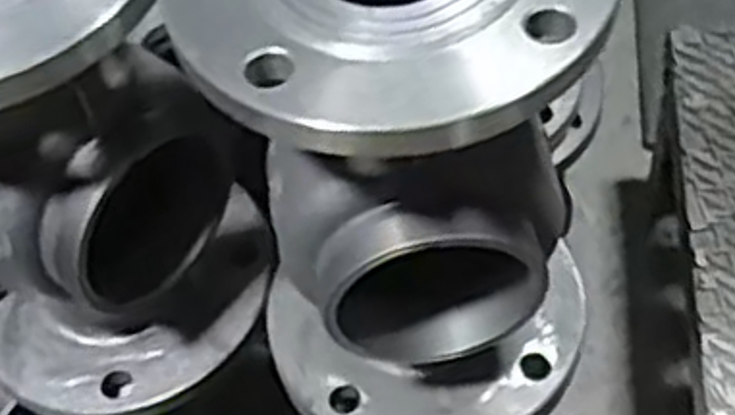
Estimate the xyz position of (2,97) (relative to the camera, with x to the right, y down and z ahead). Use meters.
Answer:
(-0.147, -0.044, 0.484)

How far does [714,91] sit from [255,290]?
0.390 metres

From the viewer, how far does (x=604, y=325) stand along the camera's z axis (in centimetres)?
97.9

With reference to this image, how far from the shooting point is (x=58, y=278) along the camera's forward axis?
55.4 centimetres

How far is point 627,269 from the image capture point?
1.020 metres

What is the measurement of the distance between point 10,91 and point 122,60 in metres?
0.082

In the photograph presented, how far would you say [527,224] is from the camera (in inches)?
20.71

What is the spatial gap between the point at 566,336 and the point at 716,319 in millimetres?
155

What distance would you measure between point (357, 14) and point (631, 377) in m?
0.598

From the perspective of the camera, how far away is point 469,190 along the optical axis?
0.499 m

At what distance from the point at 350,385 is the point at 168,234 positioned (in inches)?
5.17

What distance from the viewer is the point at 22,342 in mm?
674

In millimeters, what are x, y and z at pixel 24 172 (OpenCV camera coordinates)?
(-153, -16, 534)

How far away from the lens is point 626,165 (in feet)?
3.551

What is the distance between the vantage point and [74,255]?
21.51 inches

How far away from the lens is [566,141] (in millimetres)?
761

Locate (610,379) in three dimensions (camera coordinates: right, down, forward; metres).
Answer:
(0.196, 0.138, 0.948)
